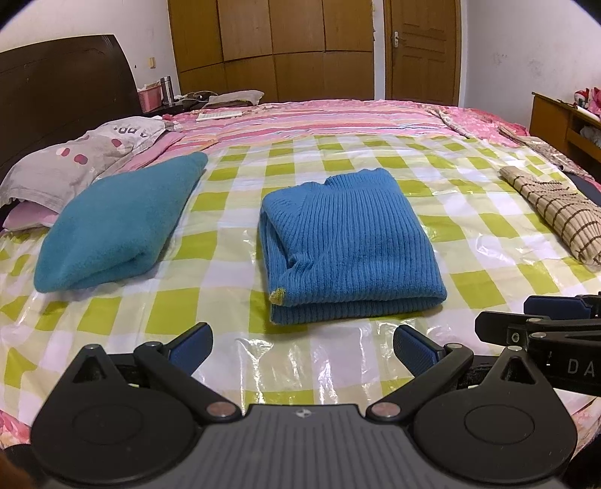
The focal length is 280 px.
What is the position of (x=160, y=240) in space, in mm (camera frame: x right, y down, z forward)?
(-178, -26, 320)

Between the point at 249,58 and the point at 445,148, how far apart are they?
78.61 inches

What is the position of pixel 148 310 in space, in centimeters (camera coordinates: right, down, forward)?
(-16.8, 5.3, 26.9)

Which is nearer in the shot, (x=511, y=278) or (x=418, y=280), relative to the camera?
(x=418, y=280)

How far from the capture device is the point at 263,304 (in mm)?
273

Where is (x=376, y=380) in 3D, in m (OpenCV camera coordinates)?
(0.060, 0.096, 0.207)

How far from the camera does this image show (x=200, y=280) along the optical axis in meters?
0.301

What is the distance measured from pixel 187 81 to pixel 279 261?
2442mm

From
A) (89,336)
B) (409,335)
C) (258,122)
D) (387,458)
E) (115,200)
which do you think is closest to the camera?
(387,458)

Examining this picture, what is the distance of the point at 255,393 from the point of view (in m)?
0.206

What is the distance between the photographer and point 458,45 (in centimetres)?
200.4

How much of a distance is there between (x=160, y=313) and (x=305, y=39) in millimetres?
2353

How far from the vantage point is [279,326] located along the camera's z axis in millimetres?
253

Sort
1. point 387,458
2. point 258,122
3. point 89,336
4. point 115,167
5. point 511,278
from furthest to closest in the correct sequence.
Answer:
point 258,122 → point 115,167 → point 511,278 → point 89,336 → point 387,458

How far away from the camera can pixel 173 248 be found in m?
0.356

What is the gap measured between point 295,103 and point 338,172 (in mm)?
902

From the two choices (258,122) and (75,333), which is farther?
(258,122)

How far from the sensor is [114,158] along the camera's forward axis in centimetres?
58.9

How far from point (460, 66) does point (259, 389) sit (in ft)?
11.466

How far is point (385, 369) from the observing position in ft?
0.698

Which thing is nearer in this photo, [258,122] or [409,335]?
[409,335]

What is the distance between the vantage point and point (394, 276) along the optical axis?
242 mm

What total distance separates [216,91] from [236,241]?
2257 millimetres
